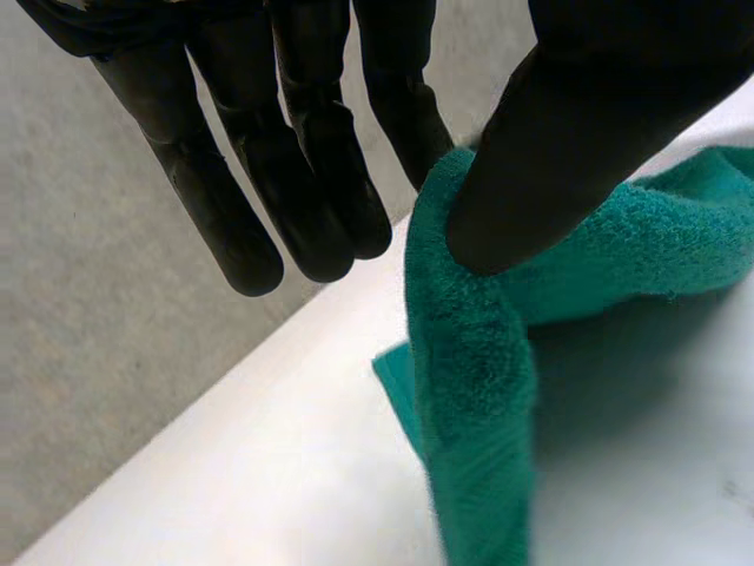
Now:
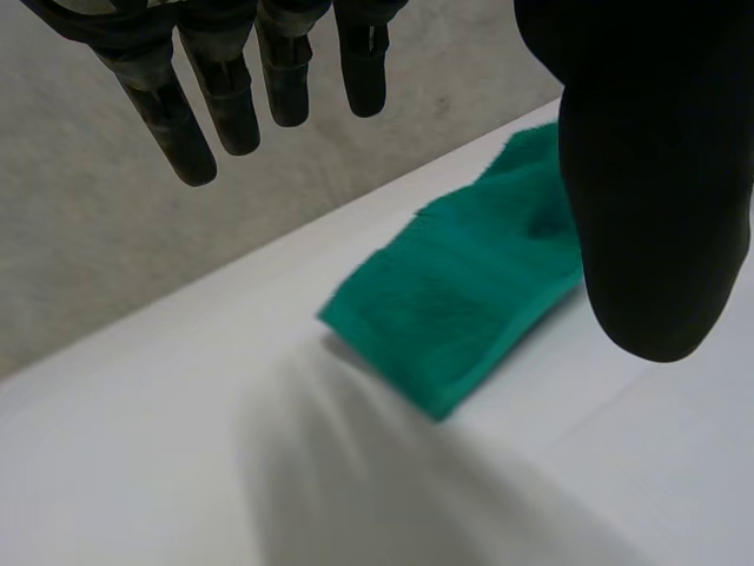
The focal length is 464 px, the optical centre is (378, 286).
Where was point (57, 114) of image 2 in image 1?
[21, 318]
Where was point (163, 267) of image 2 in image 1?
[138, 420]
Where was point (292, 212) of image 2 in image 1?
[242, 341]
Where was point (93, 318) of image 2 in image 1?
[82, 485]
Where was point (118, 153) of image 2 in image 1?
[80, 335]
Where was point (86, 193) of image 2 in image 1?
[57, 377]
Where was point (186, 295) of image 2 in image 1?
[165, 441]
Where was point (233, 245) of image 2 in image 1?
[197, 383]
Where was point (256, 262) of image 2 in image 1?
[221, 394]
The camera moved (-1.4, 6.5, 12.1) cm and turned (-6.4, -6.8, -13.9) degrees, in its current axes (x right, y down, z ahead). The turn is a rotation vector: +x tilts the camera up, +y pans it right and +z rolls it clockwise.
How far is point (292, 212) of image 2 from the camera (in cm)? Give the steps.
Match in image 1: (242, 341)
Lens distortion: small
With the camera's turn undone = (242, 341) rotated by (6.4, 6.8, 13.9) degrees = (297, 262)
Disparity in y = 262 - 212 = 50 px
Pixels from centre = 262 - 286 = -24 px
Depth = (focal length * move down - pixels from centre * move ahead) / disparity = (464 * 6.5 - (-24) * 12.1) / 50 = (3016 - (-290.4)) / 50 = 3306.4 / 50 = 66.1 cm
